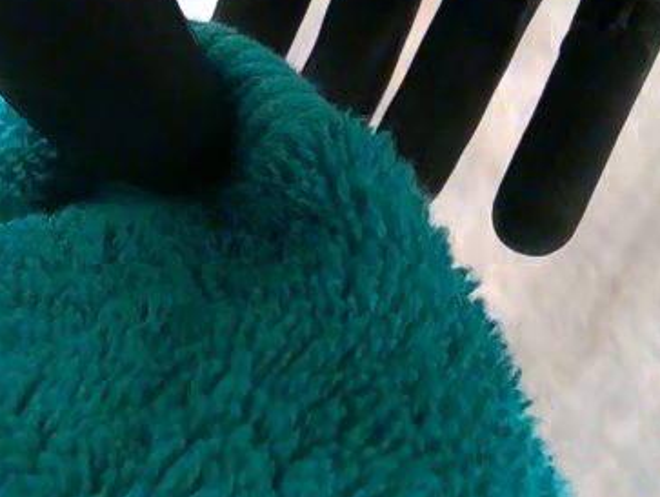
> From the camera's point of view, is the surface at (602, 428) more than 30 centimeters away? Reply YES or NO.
YES
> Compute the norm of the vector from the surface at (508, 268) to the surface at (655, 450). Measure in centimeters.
approx. 21.7 centimeters
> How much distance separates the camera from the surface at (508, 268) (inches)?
approx. 29.5 inches
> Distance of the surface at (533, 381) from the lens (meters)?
approx. 0.727 meters
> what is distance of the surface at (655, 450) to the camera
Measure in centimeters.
approx. 66.9 centimeters
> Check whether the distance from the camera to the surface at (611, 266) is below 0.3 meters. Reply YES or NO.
NO
